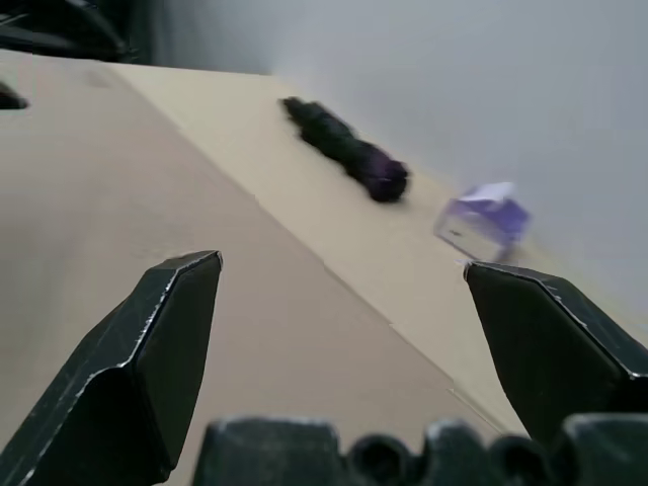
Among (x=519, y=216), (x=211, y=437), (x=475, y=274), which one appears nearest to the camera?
(x=211, y=437)

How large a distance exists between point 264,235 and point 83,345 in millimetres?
372

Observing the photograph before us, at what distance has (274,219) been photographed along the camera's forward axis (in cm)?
46.3

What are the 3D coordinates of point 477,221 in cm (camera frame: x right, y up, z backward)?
(20.8, 2.6, -53.5)

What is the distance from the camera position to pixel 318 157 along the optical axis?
2.159 feet

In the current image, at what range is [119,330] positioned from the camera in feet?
0.20

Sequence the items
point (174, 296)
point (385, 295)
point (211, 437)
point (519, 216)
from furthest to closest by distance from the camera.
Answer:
1. point (519, 216)
2. point (385, 295)
3. point (174, 296)
4. point (211, 437)

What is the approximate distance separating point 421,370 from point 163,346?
317mm

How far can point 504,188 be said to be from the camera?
56.6 cm

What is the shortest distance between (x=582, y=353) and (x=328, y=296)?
0.33 meters

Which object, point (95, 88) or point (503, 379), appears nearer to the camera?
point (503, 379)

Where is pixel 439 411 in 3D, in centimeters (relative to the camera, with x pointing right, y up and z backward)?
(9.3, -13.4, -31.2)

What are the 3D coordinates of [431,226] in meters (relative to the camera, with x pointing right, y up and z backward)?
(0.162, 0.021, -0.591)

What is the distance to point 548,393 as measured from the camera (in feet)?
0.24

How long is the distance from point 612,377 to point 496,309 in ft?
0.10

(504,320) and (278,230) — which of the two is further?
(278,230)

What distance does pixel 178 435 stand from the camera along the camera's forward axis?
7.0 centimetres

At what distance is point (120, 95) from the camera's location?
590 millimetres

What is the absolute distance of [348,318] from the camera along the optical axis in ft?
1.21

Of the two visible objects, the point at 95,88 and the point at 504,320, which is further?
the point at 95,88

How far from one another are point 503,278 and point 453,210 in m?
0.49

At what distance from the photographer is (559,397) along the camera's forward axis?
69mm

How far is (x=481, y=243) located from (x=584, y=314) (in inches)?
19.69
